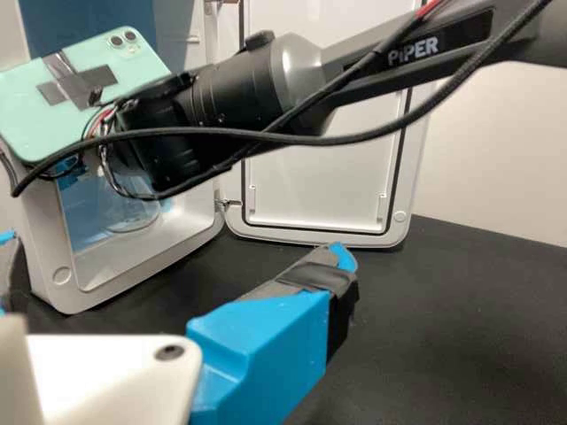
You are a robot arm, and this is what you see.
Taking 80 cm as the threshold, is the point at (x=491, y=148) beyond it from the camera? Return a boolean.
=> false
If I'm looking through this camera, how far away is the point at (x=136, y=215)? A rough figure will do.
=> 57 cm
Would you say the point at (x=449, y=370) or the point at (x=409, y=134) is farther from the camera?
=> the point at (x=409, y=134)
Find the distance between the point at (x=508, y=244) and the camera. A rough figure will do.
=> 60 cm
So how far is the point at (x=466, y=297) from the point at (x=409, y=134)? A rough figure will do.
=> 21 cm
Determine whether the point at (x=466, y=297) is positioned farther from the camera than the point at (x=231, y=211). Return a boolean.
=> false
Distance between the point at (x=136, y=215) and the point at (x=449, y=370) please
A rough figure will do.
=> 44 cm
